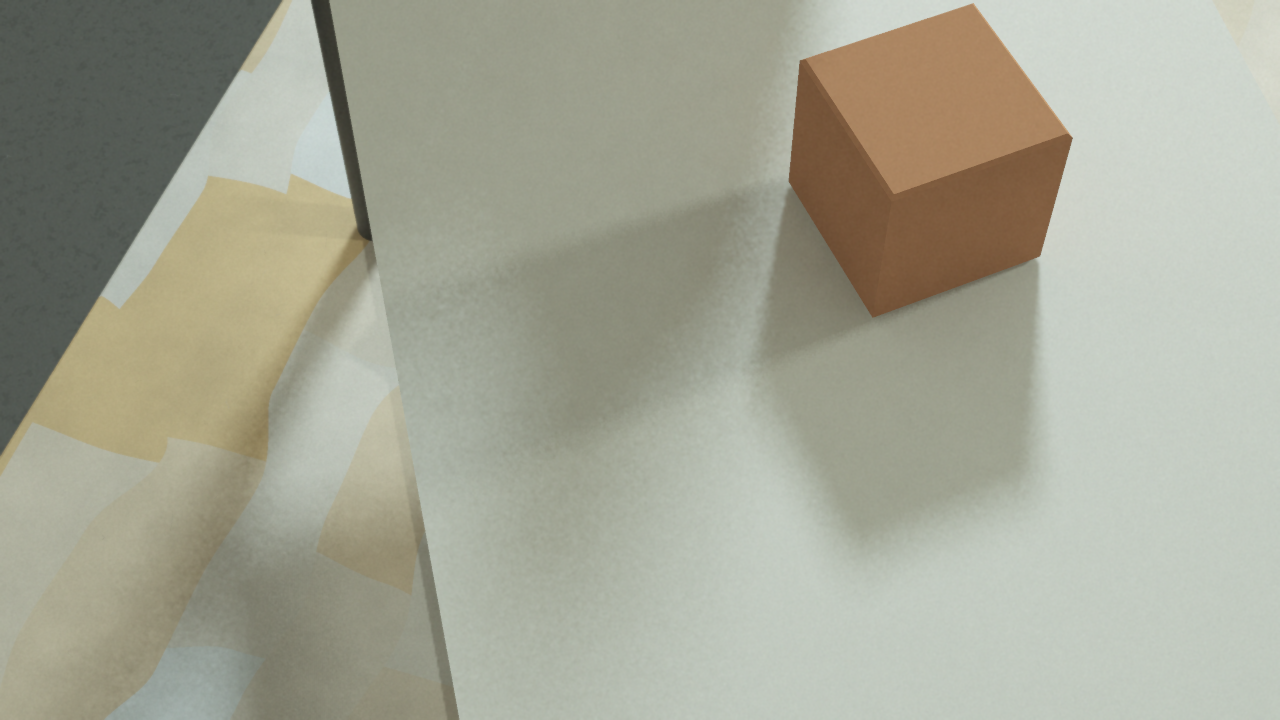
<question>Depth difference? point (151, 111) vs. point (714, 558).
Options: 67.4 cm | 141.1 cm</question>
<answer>141.1 cm</answer>
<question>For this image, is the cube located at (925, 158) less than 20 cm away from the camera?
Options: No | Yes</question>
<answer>No</answer>
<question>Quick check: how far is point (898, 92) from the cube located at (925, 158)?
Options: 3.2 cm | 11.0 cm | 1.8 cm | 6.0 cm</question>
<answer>1.8 cm</answer>
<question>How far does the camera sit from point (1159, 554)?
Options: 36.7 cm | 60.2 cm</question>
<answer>36.7 cm</answer>
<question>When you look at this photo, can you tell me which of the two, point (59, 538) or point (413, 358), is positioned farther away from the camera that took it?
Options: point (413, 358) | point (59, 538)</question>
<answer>point (59, 538)</answer>
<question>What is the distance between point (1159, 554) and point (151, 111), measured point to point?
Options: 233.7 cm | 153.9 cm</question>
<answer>153.9 cm</answer>
